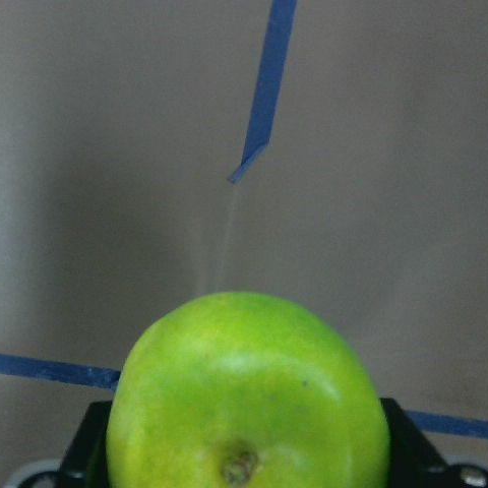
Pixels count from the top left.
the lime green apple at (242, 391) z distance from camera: 4.5 in
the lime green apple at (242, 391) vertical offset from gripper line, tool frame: 1.0 in up
